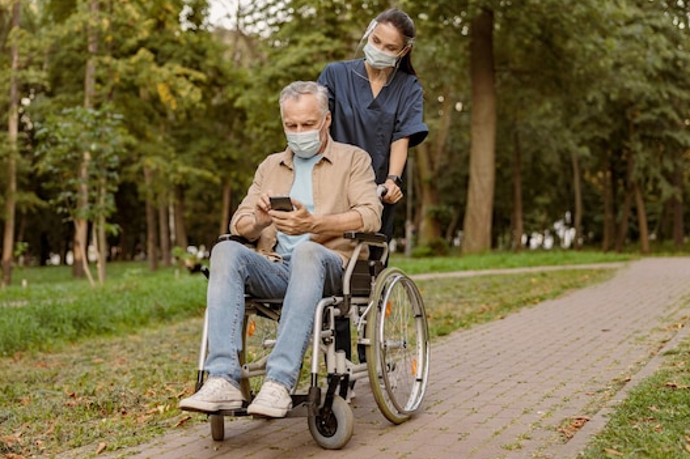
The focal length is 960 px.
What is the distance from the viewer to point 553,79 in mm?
23585

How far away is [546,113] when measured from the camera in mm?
27958

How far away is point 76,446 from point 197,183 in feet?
84.4

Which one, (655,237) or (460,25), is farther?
(655,237)

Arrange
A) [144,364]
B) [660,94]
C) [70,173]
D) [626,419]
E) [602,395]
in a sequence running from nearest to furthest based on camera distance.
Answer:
[626,419] → [602,395] → [144,364] → [70,173] → [660,94]

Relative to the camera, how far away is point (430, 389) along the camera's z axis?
215 inches

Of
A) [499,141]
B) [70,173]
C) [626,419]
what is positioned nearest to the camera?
[626,419]

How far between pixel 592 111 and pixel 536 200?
1271 cm

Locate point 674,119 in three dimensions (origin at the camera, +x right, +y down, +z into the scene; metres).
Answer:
(10.21, -3.40, 29.60)

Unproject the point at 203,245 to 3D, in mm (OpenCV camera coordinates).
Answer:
(-7848, 872, 53063)

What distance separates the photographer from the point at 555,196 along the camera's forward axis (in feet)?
147

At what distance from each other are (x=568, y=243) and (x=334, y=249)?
5480cm

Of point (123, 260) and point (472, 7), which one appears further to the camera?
point (123, 260)

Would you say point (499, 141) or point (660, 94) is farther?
point (499, 141)

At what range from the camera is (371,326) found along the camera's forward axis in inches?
164

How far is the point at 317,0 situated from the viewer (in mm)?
20769

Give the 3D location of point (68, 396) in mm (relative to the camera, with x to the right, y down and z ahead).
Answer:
(-1640, 995, 5670)

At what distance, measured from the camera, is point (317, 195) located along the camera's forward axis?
435 centimetres

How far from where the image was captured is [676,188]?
3119 centimetres

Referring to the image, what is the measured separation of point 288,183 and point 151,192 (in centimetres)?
2288

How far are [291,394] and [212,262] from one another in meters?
0.63

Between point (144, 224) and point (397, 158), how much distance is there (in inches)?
1704

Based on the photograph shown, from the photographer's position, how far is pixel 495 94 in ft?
79.2
